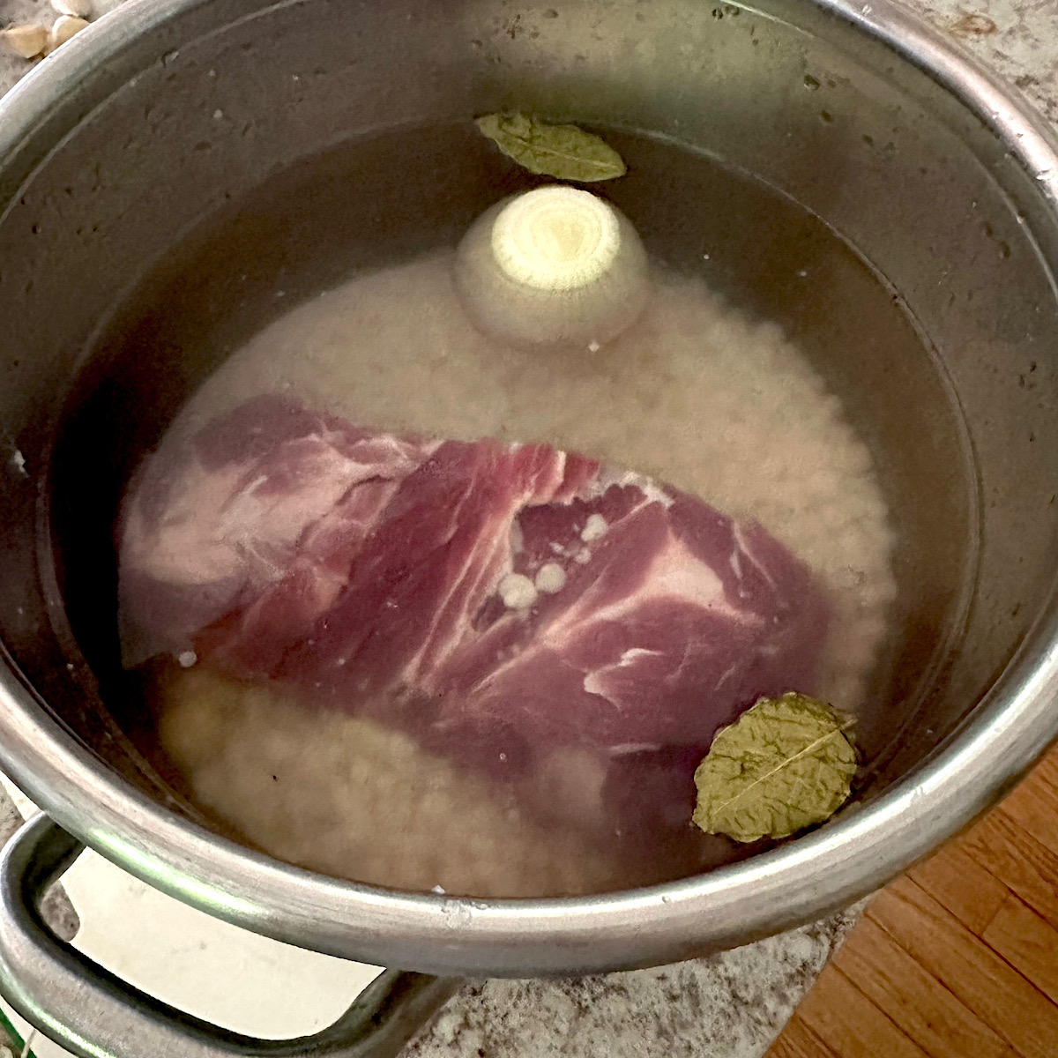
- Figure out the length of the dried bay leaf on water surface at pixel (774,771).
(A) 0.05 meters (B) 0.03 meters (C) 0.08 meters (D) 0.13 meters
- (A)
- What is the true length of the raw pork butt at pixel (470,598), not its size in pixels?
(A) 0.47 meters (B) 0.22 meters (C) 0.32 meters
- (B)
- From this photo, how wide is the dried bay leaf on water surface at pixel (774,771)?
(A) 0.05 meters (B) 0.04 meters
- (B)
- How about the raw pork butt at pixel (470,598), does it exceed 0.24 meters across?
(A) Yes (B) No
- (B)
